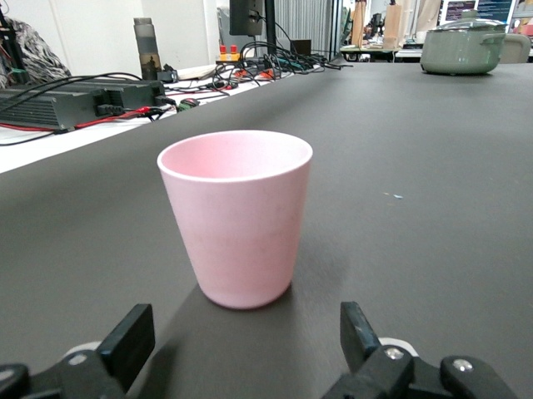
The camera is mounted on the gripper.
1. I need the distance between the fingertips and the upright pink cup. Round it.
0.06 m
